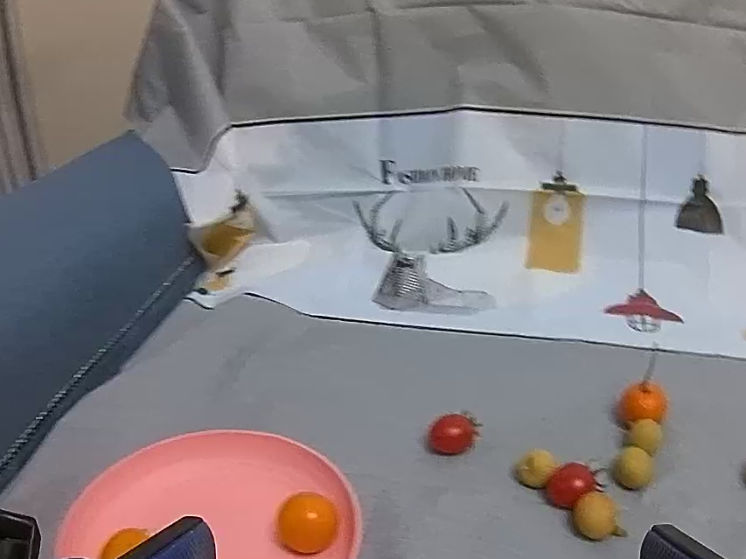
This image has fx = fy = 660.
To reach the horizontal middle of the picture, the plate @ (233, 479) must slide right.
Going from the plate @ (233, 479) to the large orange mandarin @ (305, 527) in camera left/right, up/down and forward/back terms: 63 millimeters to the right, 18 millimeters down and 59 millimeters back.
